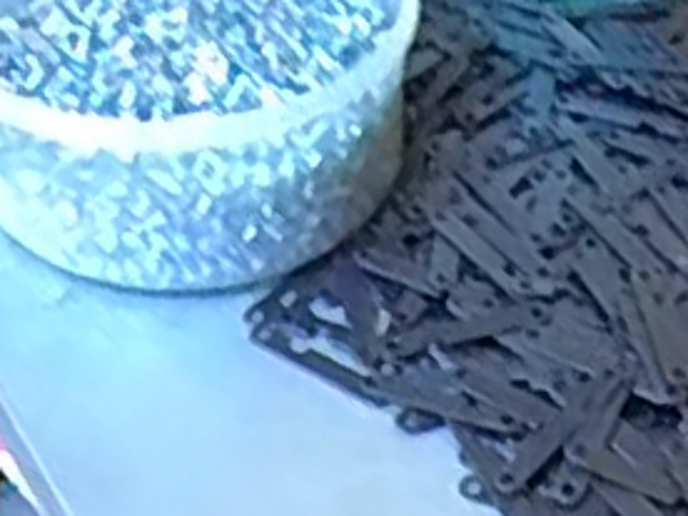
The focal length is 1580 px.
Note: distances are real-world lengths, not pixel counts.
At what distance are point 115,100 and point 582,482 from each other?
19.5 centimetres

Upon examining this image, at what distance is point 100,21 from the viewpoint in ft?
1.79

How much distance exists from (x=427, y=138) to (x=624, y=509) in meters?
0.18

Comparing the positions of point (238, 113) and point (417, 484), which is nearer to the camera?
point (417, 484)

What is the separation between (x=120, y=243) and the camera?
0.50 meters

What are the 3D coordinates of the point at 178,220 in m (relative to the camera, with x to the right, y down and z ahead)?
(-0.050, -0.011, 0.487)

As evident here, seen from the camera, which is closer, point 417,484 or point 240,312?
point 417,484

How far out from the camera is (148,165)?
49.1 cm

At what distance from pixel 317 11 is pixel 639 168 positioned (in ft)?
0.40

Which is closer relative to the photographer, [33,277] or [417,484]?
[417,484]

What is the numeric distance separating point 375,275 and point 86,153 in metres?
0.10

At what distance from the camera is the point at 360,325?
1.614ft

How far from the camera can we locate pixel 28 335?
506 mm

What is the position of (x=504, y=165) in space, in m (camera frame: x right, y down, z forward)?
(0.054, -0.031, 0.536)

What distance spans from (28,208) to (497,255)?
147 mm

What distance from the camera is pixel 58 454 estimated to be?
0.46 meters

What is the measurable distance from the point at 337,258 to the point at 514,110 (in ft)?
0.30

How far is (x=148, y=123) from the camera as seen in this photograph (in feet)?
1.65

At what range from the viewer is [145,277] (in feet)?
1.66

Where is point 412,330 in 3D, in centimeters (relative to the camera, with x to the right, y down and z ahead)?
(2.1, 2.2, 48.6)

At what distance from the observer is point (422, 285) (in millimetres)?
498
